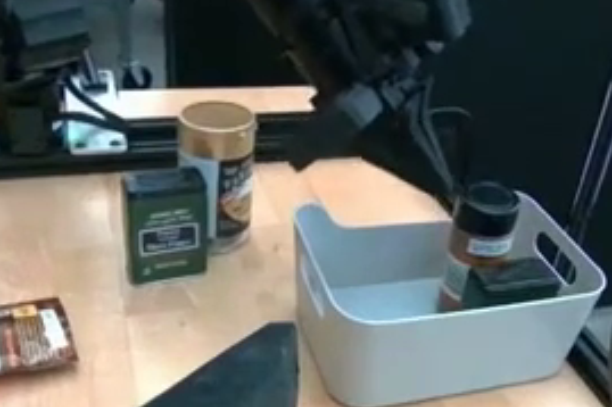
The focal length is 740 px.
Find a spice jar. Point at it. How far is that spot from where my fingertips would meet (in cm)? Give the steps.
Where the fingertips would meet: pixel (457, 350), depth ≈ 10.9 cm
Spice jar: pixel (483, 221), depth ≈ 50.0 cm
Forward = object depth - fingertip depth = 50.0 - 10.9 = 39.1 cm
Right of the fingertips ≈ 5.6 cm
Down from the fingertips ≈ -2.0 cm
Total distance = √(forward² + right² + down²) = √(39.1² + 5.6² + (-2.0)²) = 39.5 cm
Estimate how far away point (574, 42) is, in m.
1.511
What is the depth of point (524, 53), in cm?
149.6
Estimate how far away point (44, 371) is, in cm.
46.8
